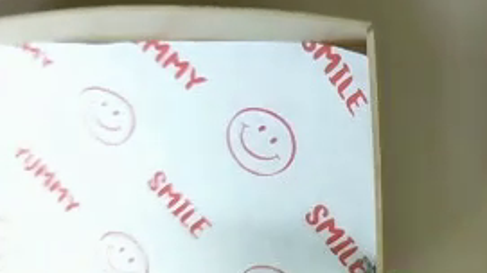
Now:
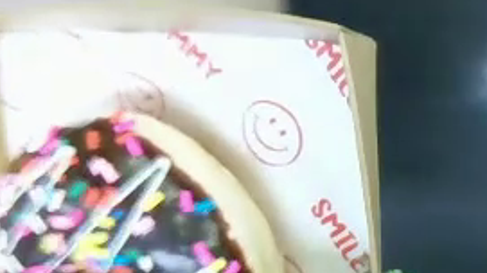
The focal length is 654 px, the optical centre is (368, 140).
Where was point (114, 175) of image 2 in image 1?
moved
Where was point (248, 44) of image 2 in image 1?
moved
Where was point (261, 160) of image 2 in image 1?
moved
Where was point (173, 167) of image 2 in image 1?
moved
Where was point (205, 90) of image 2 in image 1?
moved
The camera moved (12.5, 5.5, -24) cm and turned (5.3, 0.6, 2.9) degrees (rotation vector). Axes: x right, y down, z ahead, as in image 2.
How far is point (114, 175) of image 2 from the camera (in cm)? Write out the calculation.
In image 1: it moved, so can't triangulate
Depth by eye ≈ 15.0 cm
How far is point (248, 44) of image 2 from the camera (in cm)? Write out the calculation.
In image 1: it moved, so can't triangulate
Depth by eye ≈ 14.4 cm
